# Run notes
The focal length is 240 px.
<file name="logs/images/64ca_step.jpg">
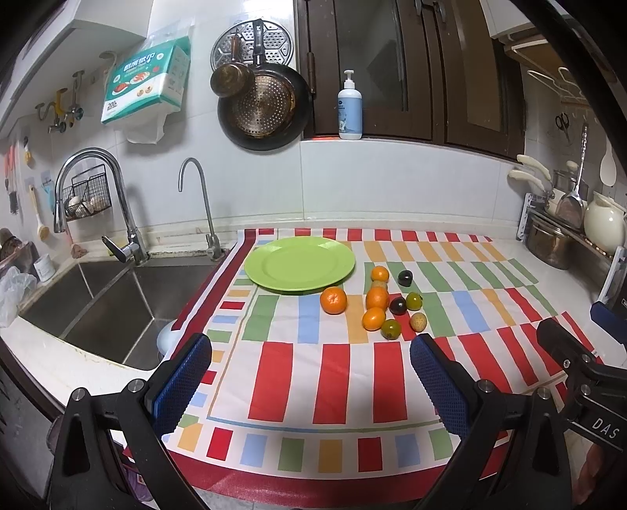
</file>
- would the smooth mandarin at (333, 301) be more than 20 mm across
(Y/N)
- Y
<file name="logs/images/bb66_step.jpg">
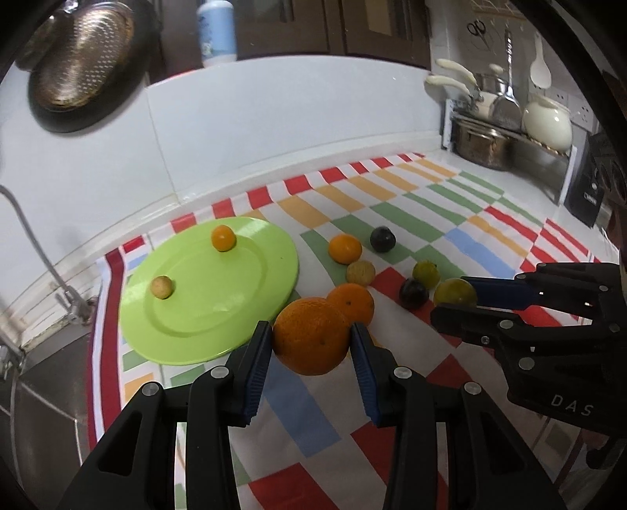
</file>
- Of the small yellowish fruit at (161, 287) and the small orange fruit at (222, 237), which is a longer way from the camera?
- the small orange fruit
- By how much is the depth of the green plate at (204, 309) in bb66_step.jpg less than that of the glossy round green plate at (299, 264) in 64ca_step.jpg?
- 265 mm
